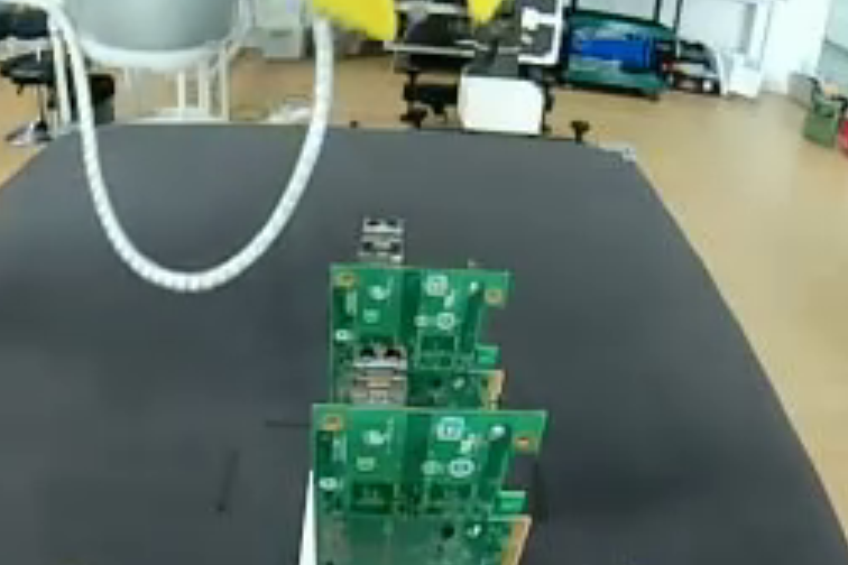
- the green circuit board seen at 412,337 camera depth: 26.8 centimeters
